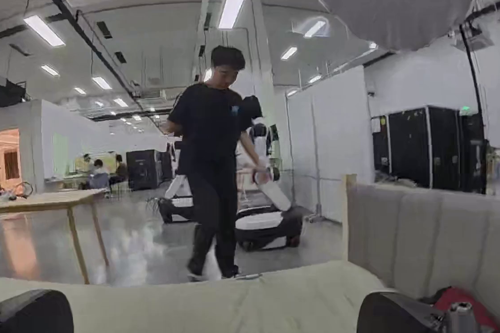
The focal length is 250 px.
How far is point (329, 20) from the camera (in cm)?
639.3
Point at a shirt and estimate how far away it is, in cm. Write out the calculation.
Pixel: (208, 115)
Edge pixels: (202, 83), (217, 162)
Size in the image = √((217 − 202)² + (162 − 83)²) = 80 px
True size ≈ 53.5 cm
Distance = focal length × true size ÷ size in the image = 250 × 53.5 ÷ 80 = 167.2 cm
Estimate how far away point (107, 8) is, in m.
5.400
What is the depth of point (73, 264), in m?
2.285
